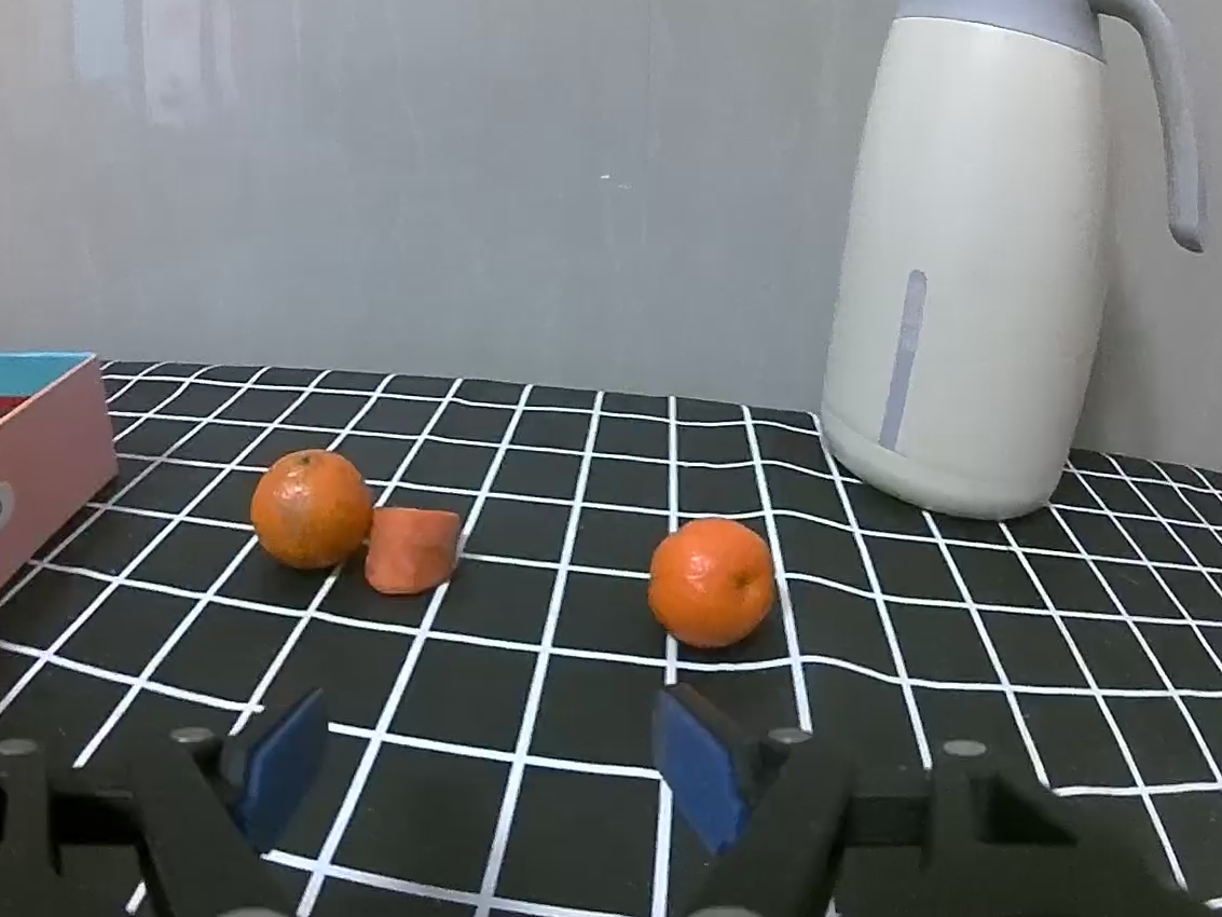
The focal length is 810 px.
Prompt: Measured side to side, is the tangerine at (711,574) larger than 6 cm? Yes or no?
Response: No

Prompt: Determine whether the tangerine at (711,574) or the white thermos jug at (969,311) is closer to the camera.
Response: tangerine

Prompt: Distance from the tangerine at (711,574) to the white thermos jug at (969,311)? Measure in cm. Just the number.
Response: 16.3

